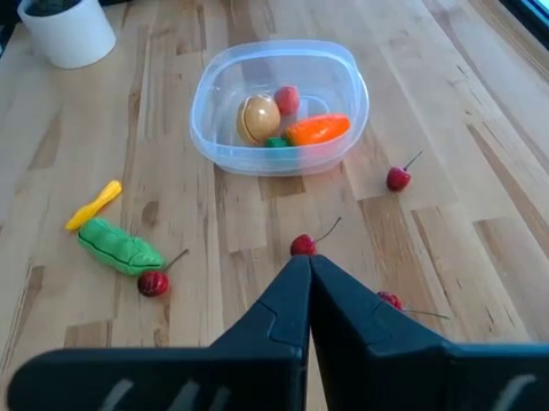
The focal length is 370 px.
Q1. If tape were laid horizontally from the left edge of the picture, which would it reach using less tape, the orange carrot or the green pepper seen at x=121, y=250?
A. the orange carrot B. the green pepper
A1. B

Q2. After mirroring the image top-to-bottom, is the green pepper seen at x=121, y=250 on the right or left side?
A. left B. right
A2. A

